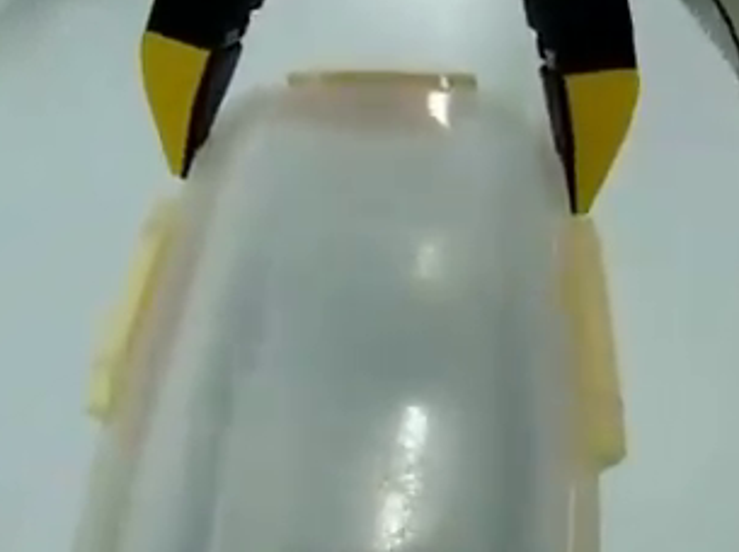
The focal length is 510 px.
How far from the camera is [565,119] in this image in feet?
0.41

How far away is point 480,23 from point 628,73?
0.793 feet

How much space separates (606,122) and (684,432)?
0.12 meters

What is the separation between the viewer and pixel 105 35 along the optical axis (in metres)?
0.36

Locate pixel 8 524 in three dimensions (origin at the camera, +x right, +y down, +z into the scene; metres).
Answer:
(-0.142, 0.093, 0.148)

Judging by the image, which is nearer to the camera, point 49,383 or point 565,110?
point 565,110

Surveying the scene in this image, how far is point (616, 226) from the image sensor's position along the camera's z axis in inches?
8.53

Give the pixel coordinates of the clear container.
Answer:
[354,422]

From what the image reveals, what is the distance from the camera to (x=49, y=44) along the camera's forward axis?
0.37 metres

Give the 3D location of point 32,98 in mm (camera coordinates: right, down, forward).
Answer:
(-251, -148, 317)

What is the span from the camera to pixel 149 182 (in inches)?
9.62

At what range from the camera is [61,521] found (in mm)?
149

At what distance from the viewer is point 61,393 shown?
18.0 centimetres

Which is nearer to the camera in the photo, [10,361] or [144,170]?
[10,361]

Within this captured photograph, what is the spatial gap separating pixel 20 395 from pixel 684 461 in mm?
270

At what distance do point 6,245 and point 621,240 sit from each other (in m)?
0.31

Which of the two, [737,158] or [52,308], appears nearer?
[52,308]

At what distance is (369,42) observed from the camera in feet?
1.01
